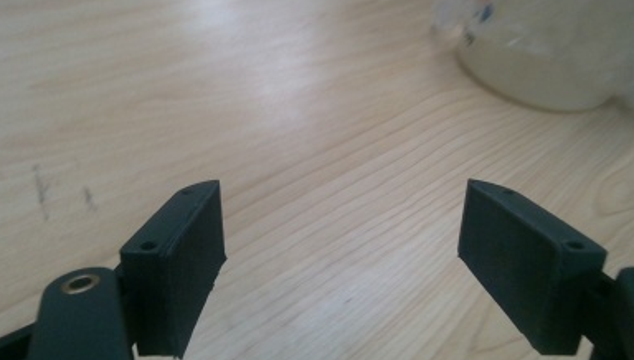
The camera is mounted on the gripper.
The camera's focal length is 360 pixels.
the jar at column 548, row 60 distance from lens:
9.9 in.
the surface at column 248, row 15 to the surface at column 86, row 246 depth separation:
6.4 in.
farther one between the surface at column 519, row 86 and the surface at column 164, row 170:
The surface at column 519, row 86.
